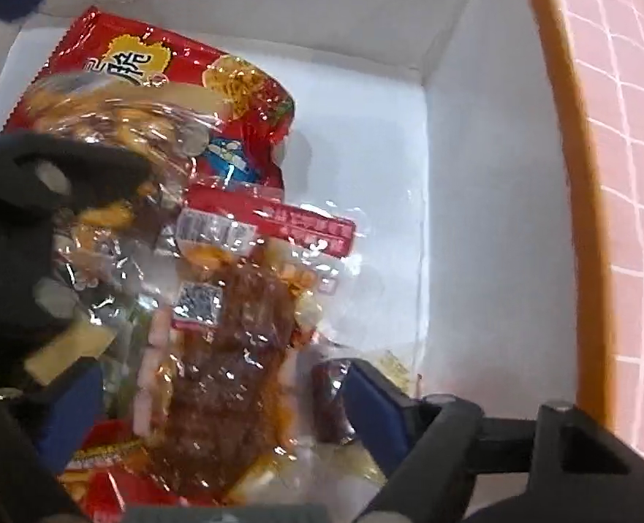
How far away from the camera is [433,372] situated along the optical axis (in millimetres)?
209

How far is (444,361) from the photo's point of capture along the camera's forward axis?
202 mm

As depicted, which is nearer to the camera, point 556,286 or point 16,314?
point 16,314

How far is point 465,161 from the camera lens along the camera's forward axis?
0.683 feet

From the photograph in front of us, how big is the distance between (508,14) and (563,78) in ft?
0.156

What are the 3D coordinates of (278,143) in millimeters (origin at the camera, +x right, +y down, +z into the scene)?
(-16, -45, 208)

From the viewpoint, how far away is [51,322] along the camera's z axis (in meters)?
0.080

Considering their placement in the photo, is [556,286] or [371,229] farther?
[371,229]

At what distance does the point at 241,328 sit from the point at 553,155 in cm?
10.4

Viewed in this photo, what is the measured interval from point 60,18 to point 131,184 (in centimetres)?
16.8

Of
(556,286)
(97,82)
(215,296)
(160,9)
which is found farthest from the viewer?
(160,9)

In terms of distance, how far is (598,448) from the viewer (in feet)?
0.248

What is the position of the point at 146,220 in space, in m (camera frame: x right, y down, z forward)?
(-0.059, -0.014, 0.178)

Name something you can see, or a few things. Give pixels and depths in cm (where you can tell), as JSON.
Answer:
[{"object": "brown meat packet", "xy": [227, 369]}, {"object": "red bag", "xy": [161, 70], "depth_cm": 20.6}]

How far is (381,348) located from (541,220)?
94 mm

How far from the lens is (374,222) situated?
0.779 feet

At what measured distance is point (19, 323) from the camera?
0.074 m

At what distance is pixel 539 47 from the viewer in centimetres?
15.2
